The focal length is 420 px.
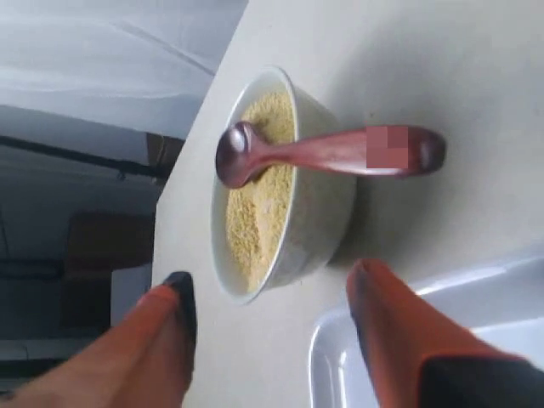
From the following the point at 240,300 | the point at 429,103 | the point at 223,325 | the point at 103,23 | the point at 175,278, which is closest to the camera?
the point at 175,278

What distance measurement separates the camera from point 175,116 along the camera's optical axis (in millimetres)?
814

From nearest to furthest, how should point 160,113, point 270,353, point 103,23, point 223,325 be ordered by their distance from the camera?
1. point 270,353
2. point 223,325
3. point 103,23
4. point 160,113

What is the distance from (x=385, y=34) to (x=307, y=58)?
0.300ft

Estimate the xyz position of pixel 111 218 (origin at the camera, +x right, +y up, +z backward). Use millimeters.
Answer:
(-582, -115, -1540)

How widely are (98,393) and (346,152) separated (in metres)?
0.100

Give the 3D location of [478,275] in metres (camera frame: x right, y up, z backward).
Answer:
(0.075, -0.032, -0.152)

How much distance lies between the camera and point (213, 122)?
538 millimetres

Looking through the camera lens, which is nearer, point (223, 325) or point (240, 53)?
point (223, 325)

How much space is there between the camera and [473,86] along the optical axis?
0.559ft

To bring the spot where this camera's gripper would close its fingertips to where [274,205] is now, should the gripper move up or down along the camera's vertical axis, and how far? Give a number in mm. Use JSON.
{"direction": "up", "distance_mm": 25}

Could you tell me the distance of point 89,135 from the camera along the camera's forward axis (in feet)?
2.817

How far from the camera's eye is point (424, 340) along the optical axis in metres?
0.078

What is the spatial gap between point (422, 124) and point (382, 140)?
7.7cm

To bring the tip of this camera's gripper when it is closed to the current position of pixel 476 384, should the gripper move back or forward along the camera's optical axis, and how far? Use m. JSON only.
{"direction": "back", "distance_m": 0.057}

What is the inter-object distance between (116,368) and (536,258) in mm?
127

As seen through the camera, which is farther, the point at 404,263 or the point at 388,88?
the point at 388,88

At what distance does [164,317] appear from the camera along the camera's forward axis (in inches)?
3.62

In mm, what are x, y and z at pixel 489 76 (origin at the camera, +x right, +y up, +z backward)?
(85, 43, -164)

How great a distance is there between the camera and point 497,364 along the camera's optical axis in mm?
69

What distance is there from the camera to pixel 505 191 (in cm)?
15.1

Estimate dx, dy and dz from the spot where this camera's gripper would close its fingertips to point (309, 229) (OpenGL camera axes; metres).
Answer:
(0.016, 0.015, -0.069)

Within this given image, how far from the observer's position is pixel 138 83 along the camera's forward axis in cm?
74.5

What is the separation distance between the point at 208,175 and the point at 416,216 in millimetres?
365

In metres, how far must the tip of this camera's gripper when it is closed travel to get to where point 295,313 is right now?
0.164

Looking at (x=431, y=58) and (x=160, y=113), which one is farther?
(x=160, y=113)

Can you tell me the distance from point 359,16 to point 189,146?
0.440 metres
